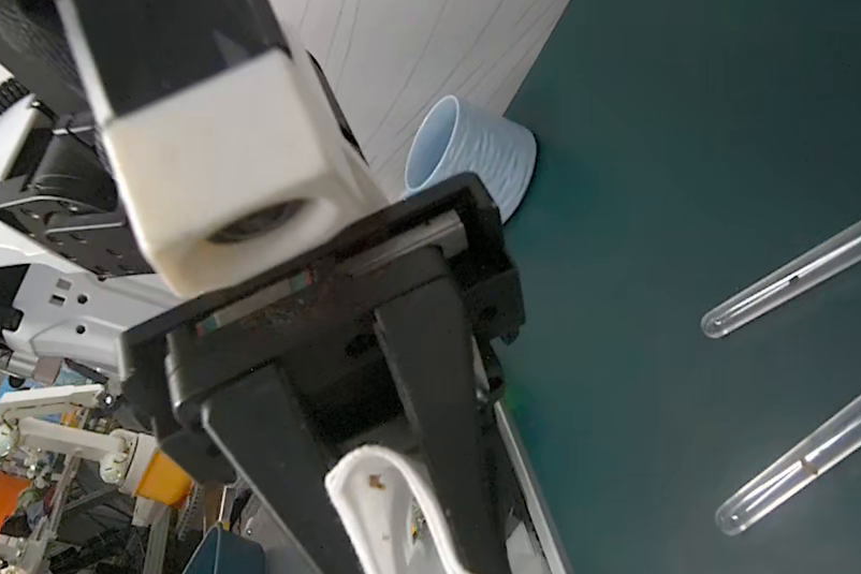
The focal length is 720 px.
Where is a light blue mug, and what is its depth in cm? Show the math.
Location: (468, 137)
Edges: (414, 139), (531, 173)
Size in pixels = sqrt((531 - 414)^2 + (173 - 139)^2) = 122 px
Real size ≈ 10.9 cm
Depth = focal length * real size / size in pixels = 720 * 10.9 / 122 = 64.3 cm
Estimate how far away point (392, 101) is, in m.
0.747
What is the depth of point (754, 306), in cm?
38.7
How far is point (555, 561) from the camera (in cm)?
43.9
